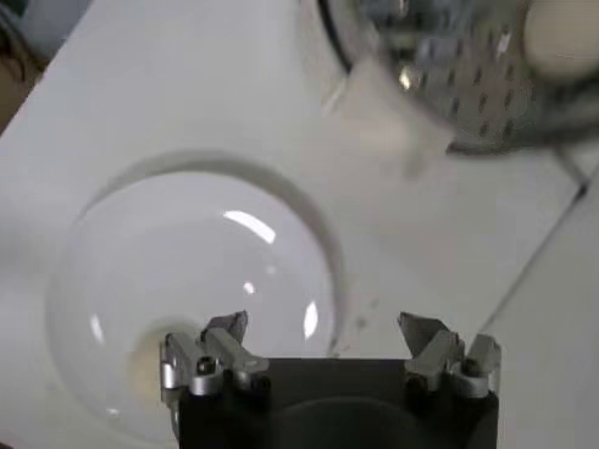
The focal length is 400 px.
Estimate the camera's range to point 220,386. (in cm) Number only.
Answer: 14.5
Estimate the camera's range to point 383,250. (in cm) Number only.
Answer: 48.7
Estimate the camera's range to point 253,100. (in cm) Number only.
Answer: 44.0
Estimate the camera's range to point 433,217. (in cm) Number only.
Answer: 49.1
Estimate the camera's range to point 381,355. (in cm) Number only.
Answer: 50.9
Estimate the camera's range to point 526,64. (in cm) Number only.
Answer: 32.5
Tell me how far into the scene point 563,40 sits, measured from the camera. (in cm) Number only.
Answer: 30.6
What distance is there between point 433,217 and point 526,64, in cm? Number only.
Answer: 20.8
